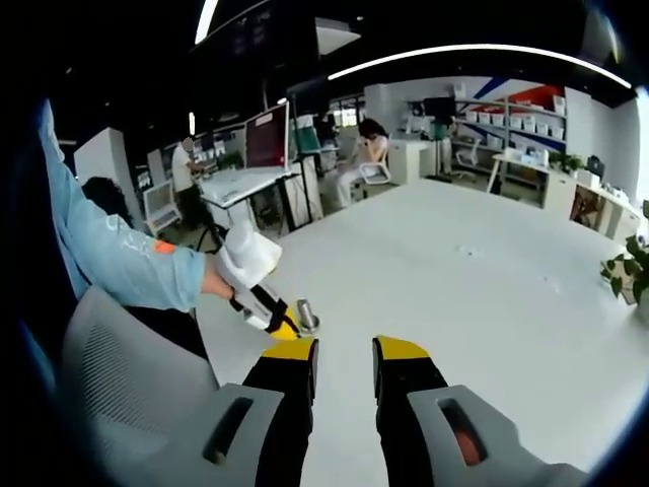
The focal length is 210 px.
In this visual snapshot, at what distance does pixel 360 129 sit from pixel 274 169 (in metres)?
1.73

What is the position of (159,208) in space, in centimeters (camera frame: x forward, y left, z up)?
(178.6, 205.1, 39.0)

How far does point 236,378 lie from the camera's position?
10.27 inches

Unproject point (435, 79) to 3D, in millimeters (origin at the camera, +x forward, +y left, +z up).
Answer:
(4008, -2508, 4275)

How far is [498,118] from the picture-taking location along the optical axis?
10.922 feet

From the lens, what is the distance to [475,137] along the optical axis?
399.5cm

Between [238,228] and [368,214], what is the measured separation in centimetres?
56.3

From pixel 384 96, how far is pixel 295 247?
19.397 ft

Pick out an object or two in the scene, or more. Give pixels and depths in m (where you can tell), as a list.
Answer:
- blue sleeve (112, 259)
- stud (307, 320): 0.331 m

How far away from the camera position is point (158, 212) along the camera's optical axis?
175.6 centimetres

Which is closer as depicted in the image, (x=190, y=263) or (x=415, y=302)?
(x=190, y=263)

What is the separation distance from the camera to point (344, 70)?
4058 millimetres

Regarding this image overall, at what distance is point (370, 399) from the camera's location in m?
0.23

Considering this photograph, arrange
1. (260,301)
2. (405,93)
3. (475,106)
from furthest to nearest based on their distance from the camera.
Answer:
(405,93)
(475,106)
(260,301)

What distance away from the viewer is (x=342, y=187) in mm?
2289

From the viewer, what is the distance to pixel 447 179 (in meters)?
3.71

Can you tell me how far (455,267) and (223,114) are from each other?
18.964ft
